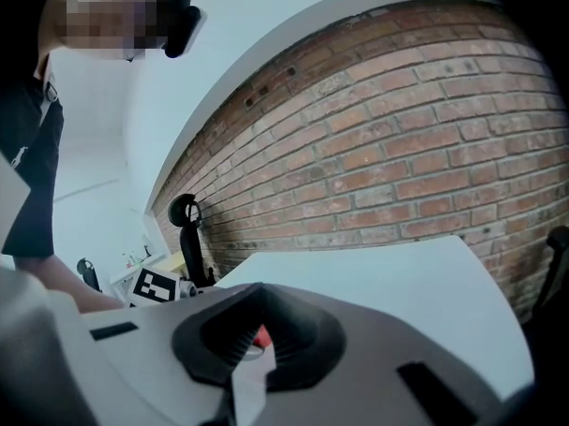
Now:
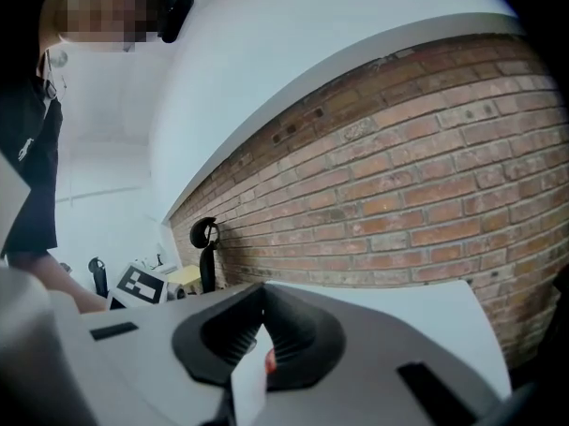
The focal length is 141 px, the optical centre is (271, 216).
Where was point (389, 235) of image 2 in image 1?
[373, 189]
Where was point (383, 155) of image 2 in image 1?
[360, 107]
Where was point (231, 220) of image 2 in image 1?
[210, 196]
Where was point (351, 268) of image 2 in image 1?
[336, 228]
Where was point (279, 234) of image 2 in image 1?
[260, 202]
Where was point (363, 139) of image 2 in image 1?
[338, 92]
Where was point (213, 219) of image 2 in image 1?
[192, 196]
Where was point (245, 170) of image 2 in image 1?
[219, 140]
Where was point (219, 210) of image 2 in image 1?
[198, 187]
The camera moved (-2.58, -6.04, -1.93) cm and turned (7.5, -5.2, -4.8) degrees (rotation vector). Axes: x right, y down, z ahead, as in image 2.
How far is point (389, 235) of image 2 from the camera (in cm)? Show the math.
Match in image 1: (373, 189)
Lens distortion: too large to triangulate
Depth ≈ 33.8 cm
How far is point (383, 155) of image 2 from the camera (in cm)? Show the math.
Match in image 1: (360, 107)
Lens distortion: too large to triangulate
Depth ≈ 31.2 cm
